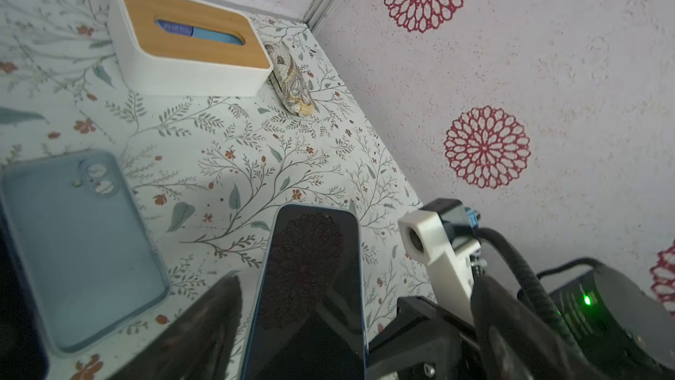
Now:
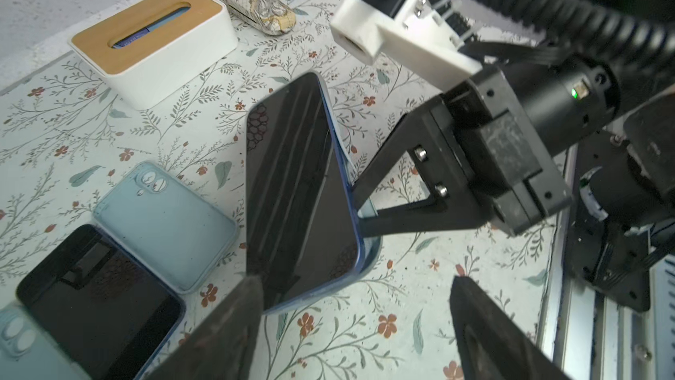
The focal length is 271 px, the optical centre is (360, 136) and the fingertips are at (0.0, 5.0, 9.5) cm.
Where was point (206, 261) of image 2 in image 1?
[107, 320]
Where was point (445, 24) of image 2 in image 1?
[470, 268]
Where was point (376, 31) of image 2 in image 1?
[441, 253]
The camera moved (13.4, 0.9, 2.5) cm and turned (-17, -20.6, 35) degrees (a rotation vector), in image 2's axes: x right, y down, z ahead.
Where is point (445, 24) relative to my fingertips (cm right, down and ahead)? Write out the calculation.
Match in image 1: (470, 268)
Lens distortion: small
With the camera's turn undone = (470, 268) rotated by (17, 20.6, -35) degrees = (642, 70)
Shift in x = 642 - 445 = 197 px
Pixels from centre = 642 - 360 = 282 px
Depth = (focal length × move right - pixels from centre × move ahead) / shift = (271 × 13.4 - 282 × 2.5) / 197 = (3631.4 - 705) / 197 = 2926.4 / 197 = 14.9 cm
Right of the camera ≈ 4.7 cm
Down from the camera ≈ -5.8 cm
Offset = (right, down, depth) - fingertips = (4.7, -5.8, 14.9) - (0.0, 5.0, 9.5) = (4.7, -10.8, 5.4) cm
Between the fingers? no
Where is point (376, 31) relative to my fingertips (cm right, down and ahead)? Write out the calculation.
Match in image 1: (441, 253)
Lens distortion: small
With the camera's turn undone = (441, 253) rotated by (17, 20.6, -35) degrees = (593, 76)
Shift in x = 593 - 376 = 217 px
Pixels from centre = 593 - 360 = 233 px
Depth = (focal length × move right - pixels from centre × move ahead) / shift = (271 × 13.4 - 233 × 2.5) / 217 = (3631.4 - 582.5) / 217 = 3048.9 / 217 = 14.1 cm
Right of the camera ≈ 0.8 cm
Down from the camera ≈ -5.1 cm
Offset = (right, down, depth) - fingertips = (0.8, -5.1, 14.1) - (0.0, 5.0, 9.5) = (0.8, -10.1, 4.6) cm
Between the fingers? no
